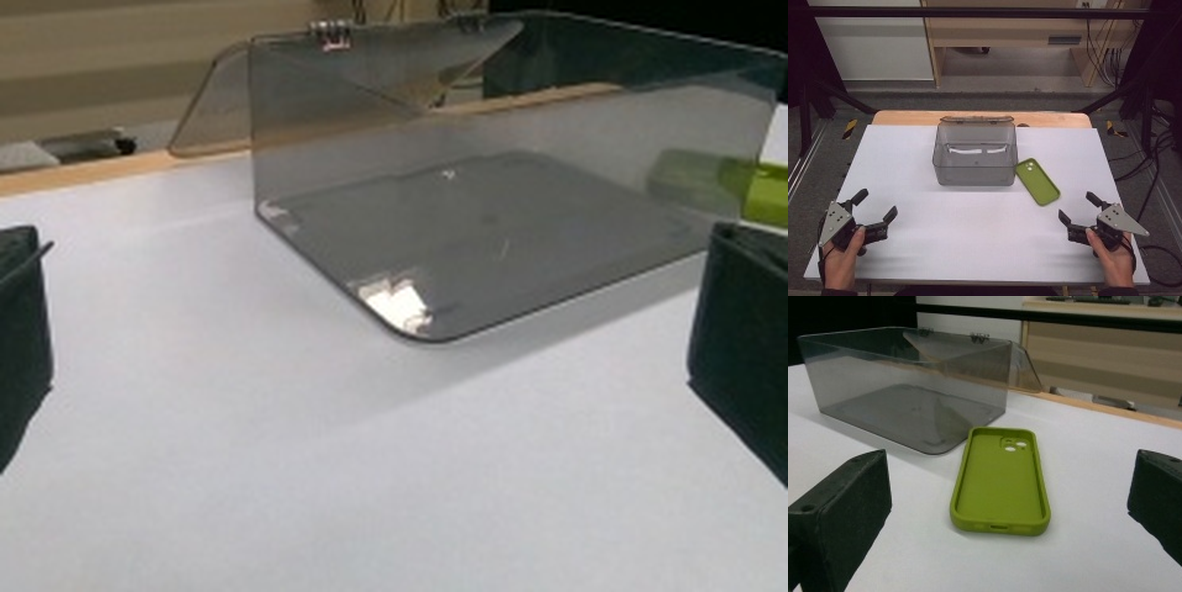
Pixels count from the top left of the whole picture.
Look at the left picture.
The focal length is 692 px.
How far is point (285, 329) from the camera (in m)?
0.292
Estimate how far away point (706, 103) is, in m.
0.305
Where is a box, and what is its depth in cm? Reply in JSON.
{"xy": [506, 169], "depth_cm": 26.2}
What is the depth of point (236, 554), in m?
0.191
